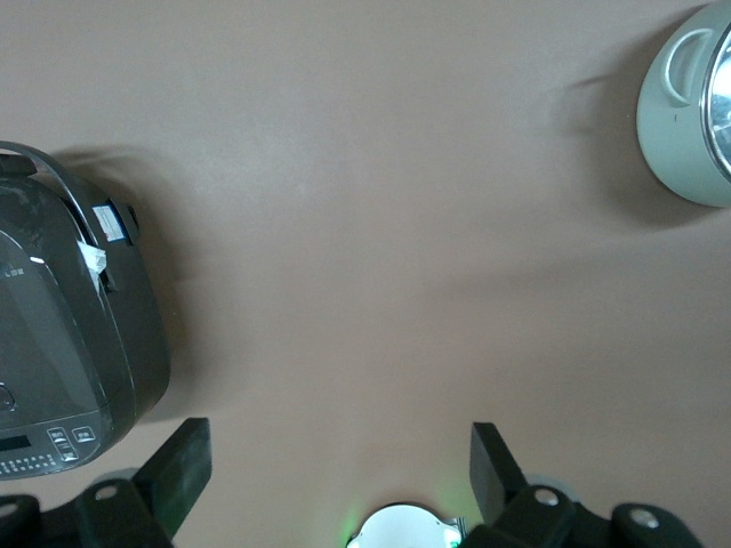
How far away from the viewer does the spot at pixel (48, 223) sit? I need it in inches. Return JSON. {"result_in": 18.4}
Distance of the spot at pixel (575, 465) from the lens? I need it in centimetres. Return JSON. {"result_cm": 69.5}
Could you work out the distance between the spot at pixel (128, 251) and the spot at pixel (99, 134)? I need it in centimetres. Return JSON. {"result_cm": 18.1}
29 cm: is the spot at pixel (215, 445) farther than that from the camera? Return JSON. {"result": true}
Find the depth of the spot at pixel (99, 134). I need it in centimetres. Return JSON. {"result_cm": 60.3}
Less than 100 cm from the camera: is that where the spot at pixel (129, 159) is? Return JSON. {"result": true}
